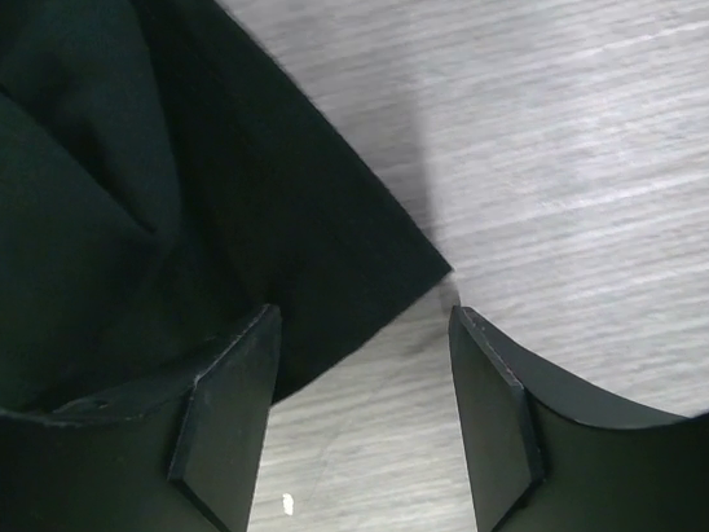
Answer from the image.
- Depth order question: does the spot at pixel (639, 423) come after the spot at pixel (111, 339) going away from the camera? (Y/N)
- N.
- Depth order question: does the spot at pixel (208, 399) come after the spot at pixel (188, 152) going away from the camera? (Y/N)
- N.
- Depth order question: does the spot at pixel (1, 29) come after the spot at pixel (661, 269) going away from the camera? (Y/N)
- N.
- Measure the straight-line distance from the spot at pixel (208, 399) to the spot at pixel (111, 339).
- 8.1 cm.
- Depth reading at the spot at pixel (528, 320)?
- 15.3 cm.
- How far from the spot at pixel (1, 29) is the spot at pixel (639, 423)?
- 15.9 cm.
